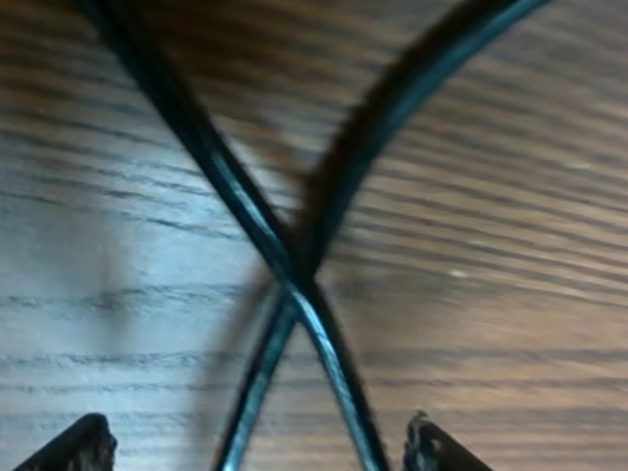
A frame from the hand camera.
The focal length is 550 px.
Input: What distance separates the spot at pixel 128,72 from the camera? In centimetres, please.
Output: 7 cm
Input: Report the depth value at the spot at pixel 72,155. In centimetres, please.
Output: 7 cm
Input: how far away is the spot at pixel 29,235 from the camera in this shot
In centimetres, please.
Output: 8 cm
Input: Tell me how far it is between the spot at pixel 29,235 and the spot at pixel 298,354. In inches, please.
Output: 2 in
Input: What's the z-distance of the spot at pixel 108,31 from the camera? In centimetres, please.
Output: 6 cm
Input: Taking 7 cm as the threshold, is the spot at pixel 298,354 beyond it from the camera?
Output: Yes
